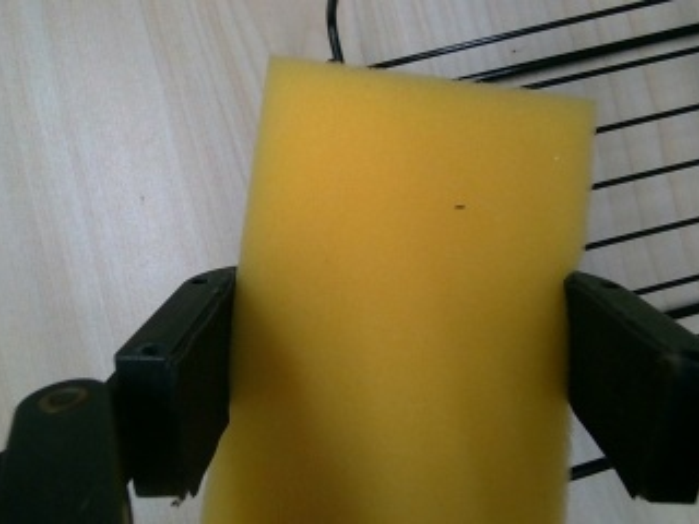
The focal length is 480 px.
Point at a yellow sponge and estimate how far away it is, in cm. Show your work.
Location: (416, 228)
Edges: (237, 289), (564, 333)
Size in pixels = sqrt((564 - 237)^2 + (333 - 289)^2) = 330 px
Actual size: about 5.7 cm
Depth = focal length * actual size / size in pixels = 480 * 5.7 / 330 = 8.3 cm
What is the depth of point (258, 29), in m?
0.18
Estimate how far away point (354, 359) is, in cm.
7.8
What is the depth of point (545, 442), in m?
0.08
